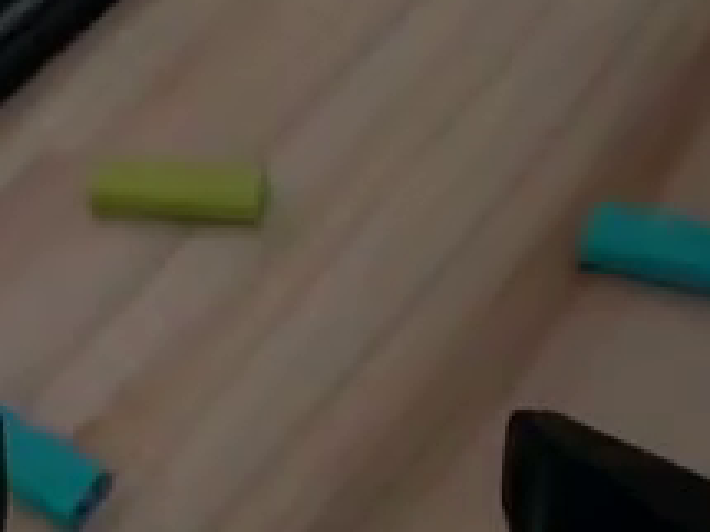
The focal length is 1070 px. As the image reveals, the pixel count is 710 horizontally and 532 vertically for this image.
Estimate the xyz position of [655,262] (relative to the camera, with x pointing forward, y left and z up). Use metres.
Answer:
(0.413, -0.106, 0.001)

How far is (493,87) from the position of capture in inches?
19.10

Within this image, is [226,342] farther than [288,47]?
No

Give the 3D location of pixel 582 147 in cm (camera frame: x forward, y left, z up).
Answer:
(46.3, -9.1, 4.9)

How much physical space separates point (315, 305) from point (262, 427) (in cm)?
5.6

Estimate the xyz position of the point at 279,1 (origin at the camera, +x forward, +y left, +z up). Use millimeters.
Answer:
(529, 38, 130)

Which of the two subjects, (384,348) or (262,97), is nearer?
(384,348)

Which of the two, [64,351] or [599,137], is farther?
[599,137]

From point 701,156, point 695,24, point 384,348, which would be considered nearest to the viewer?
point 384,348

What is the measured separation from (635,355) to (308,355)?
115 mm

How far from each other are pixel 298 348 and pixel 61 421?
95 mm

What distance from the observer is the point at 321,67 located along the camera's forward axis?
50.0 centimetres

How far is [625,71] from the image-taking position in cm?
48.6

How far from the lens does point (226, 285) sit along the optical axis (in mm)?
429

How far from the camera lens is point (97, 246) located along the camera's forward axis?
0.445 metres

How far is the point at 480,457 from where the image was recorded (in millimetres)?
381

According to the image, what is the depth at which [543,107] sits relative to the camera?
1.563 ft

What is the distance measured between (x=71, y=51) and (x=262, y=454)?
0.805 ft

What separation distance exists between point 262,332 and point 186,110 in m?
0.129

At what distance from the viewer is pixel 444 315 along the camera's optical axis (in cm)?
41.7

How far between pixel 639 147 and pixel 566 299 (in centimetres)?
8.2

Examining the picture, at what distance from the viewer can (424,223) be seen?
0.444 m

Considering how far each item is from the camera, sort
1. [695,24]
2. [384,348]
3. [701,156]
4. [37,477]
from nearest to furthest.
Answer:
[37,477] < [384,348] < [701,156] < [695,24]
